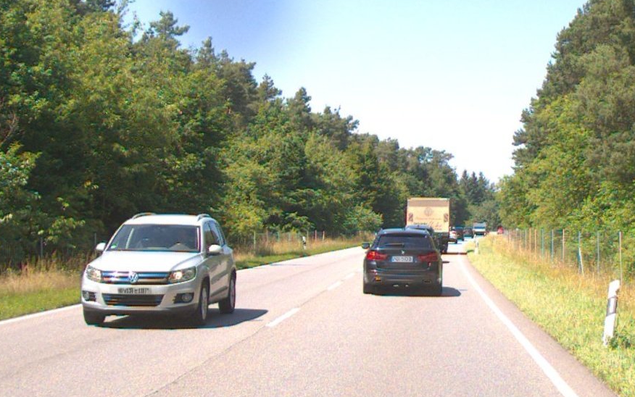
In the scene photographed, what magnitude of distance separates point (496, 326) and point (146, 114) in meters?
24.9

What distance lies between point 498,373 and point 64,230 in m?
25.5

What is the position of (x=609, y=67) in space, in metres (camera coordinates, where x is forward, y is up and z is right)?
(56.39, 6.14, 14.31)

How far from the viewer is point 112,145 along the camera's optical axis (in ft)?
135

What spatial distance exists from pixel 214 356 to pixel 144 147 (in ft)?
105

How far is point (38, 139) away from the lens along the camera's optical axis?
3770 centimetres

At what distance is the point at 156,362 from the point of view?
13242 millimetres

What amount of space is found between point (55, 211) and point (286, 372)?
85.3 feet

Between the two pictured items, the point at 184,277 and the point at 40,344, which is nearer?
the point at 40,344

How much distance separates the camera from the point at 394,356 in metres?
14.1

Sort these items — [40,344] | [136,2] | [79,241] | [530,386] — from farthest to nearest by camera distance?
[136,2]
[79,241]
[40,344]
[530,386]

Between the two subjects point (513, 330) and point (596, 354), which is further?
point (513, 330)

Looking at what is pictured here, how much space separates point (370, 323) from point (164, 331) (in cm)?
348

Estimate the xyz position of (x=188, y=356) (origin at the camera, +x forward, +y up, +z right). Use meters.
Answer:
(13.98, -1.77, -1.50)

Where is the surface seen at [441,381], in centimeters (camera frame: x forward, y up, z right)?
(1171, -176, 125)

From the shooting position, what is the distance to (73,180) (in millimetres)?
39372

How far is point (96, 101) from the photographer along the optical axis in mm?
40969

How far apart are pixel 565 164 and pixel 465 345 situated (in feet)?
167

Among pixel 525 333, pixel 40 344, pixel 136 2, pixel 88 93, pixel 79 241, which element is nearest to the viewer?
pixel 40 344

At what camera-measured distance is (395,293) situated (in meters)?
26.9

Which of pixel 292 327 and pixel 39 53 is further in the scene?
pixel 39 53

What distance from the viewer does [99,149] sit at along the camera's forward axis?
43067 millimetres

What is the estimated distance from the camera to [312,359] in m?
13.6
